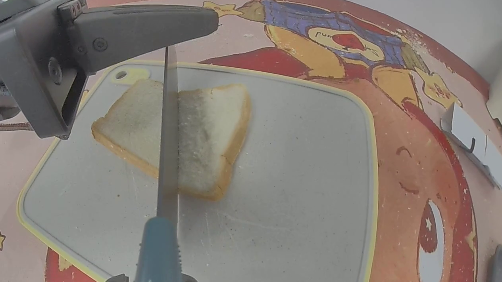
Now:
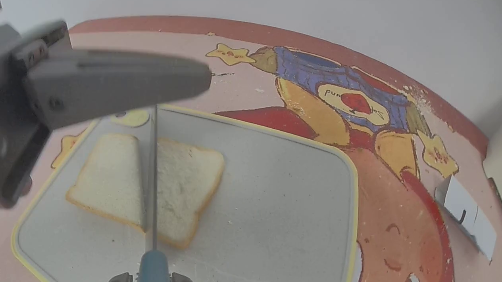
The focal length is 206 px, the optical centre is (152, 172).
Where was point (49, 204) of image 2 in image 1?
[49, 164]
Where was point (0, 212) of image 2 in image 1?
[5, 185]
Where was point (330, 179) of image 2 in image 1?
[330, 107]
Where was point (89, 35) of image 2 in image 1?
hidden
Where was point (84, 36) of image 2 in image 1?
hidden
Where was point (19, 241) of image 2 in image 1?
[23, 204]
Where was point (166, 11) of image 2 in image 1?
out of view
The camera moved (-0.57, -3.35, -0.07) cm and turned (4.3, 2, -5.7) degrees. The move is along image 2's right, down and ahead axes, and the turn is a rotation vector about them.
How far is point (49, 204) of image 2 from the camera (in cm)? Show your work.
Same point in image 1: (49, 164)
Lens distortion: too large to triangulate
Depth by eye ≈ 17.7 cm
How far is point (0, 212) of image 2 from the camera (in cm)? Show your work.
Same point in image 1: (5, 185)
Lens distortion: too large to triangulate
Depth by eye ≈ 18.6 cm
